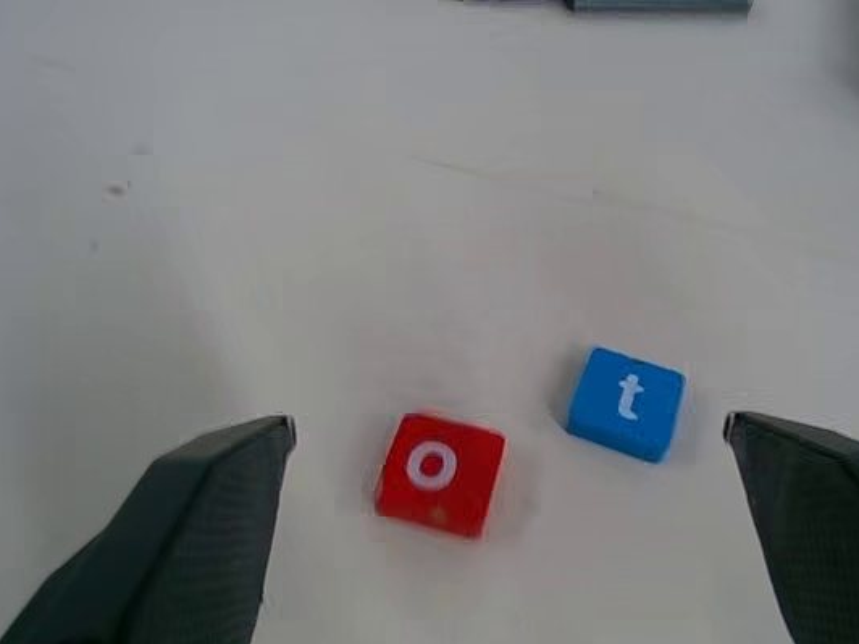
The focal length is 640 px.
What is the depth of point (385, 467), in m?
0.18
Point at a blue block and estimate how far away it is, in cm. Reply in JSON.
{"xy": [624, 407], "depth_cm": 19.8}
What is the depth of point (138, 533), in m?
0.06
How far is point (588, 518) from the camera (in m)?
0.19
